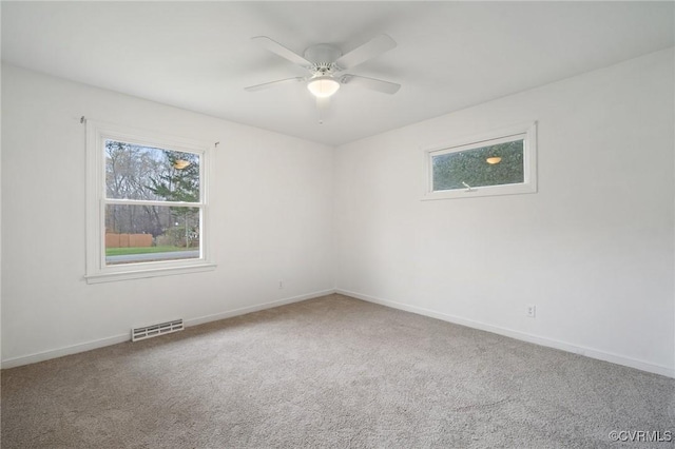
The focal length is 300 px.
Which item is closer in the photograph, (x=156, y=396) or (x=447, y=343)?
(x=156, y=396)

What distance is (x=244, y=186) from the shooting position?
402 cm

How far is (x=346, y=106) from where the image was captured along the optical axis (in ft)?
11.1

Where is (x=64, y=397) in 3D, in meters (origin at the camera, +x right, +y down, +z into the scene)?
(-1.90, 1.21, 2.08)

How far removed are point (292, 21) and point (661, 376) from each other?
3797 mm

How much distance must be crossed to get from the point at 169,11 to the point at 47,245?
89.9 inches

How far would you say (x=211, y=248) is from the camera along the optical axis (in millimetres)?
3701

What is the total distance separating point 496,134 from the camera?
10.7 ft

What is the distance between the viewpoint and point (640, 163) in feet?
7.98

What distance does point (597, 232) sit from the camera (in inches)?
104

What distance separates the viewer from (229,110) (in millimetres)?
3484

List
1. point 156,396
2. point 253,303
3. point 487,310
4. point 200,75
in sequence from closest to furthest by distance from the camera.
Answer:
point 156,396 → point 200,75 → point 487,310 → point 253,303

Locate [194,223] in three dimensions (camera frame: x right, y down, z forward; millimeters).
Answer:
(-1756, -6, 3668)

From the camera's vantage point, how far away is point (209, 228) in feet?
12.1

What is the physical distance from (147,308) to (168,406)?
1.55 metres

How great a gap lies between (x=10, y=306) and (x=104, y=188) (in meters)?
1.23

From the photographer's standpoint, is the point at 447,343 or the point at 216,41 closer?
the point at 216,41

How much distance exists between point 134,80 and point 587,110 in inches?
162

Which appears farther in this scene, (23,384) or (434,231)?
(434,231)

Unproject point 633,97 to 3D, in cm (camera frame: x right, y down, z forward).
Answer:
(244, -105, 246)

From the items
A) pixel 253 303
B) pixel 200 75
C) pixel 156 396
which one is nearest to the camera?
pixel 156 396

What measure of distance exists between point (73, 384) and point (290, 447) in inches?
72.8

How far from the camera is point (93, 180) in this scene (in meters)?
2.89
